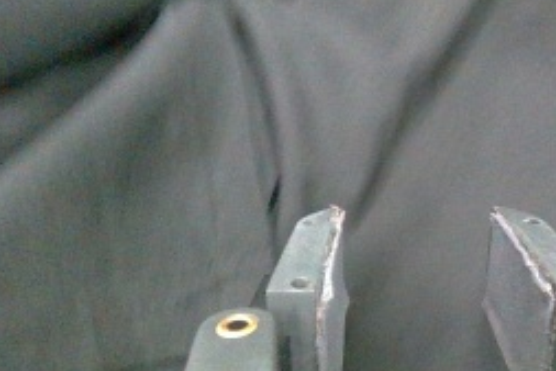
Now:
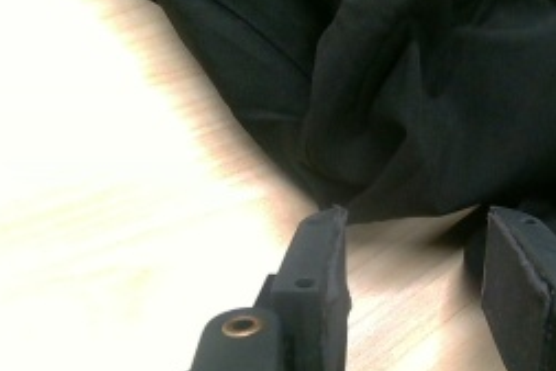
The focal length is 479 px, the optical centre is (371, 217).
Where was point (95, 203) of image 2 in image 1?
out of view
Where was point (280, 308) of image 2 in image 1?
on the gripper
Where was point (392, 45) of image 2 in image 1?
out of view
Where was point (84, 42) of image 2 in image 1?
out of view
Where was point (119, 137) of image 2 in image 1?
out of view
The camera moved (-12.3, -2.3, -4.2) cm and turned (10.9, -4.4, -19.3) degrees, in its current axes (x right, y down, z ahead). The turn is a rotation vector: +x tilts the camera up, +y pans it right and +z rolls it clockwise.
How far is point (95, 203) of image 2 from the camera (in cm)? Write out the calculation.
Match in image 1: out of view, so can't triangulate
Depth by eye ≈ 15.0 cm
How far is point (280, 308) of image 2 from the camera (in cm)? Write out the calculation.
Match in image 1: it moves with the camera, so can't triangulate
Depth by eye ≈ 7.5 cm
